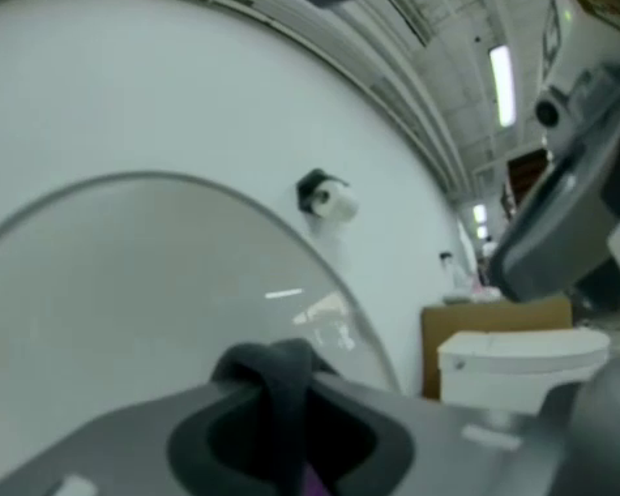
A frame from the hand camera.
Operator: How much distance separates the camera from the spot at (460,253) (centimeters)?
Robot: 295.8 centimeters.
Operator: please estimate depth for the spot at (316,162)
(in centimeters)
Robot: 72.6 centimeters.
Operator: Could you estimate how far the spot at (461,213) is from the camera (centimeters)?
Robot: 395.2 centimeters.
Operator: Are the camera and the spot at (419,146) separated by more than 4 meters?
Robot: No.
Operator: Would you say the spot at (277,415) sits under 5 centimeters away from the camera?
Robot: No.
